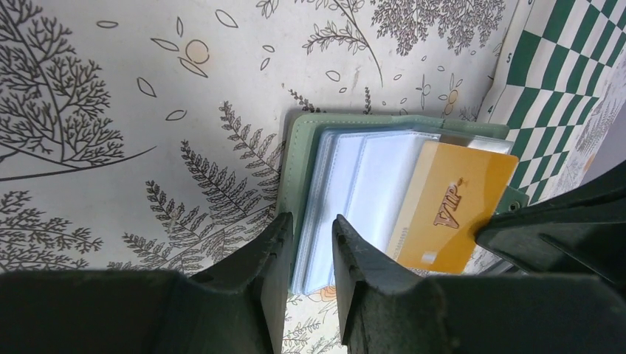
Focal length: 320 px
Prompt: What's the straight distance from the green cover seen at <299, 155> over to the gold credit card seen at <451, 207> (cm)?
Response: 9.9 centimetres

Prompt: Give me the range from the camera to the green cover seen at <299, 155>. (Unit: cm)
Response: 13.7 centimetres

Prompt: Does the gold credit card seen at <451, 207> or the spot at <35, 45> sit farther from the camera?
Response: the gold credit card seen at <451, 207>

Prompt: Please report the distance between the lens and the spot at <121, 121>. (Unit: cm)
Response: 9.5 centimetres

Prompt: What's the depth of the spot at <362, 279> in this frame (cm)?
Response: 7.3 centimetres

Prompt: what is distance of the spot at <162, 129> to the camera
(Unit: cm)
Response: 10.3 centimetres

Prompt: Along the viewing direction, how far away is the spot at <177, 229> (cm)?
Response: 12.1 centimetres

